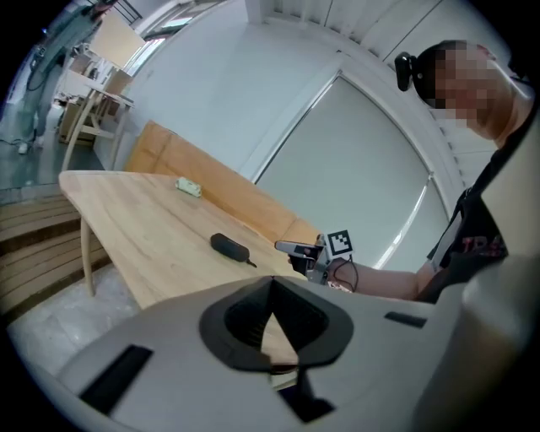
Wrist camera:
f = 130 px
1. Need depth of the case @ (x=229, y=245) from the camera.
449 mm.
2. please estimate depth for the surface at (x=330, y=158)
1001 mm.
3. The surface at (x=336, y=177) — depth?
1027 mm.
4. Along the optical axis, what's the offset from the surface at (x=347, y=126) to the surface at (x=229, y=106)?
-171 mm.
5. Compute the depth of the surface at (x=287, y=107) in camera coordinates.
775 mm.
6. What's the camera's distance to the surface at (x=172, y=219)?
415 mm.
